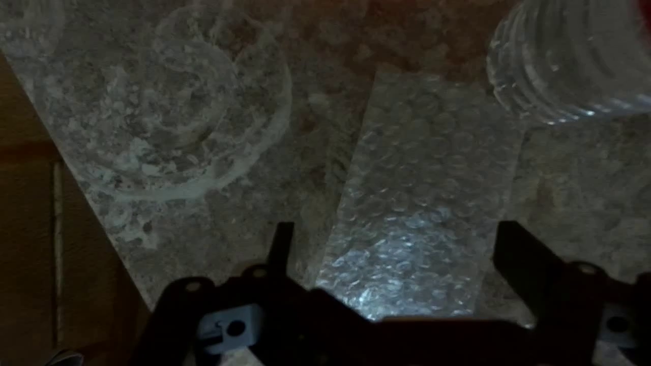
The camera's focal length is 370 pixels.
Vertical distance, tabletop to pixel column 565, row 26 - 65 mm.
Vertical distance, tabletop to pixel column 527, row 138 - 0 mm.
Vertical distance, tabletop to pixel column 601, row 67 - 74 mm.
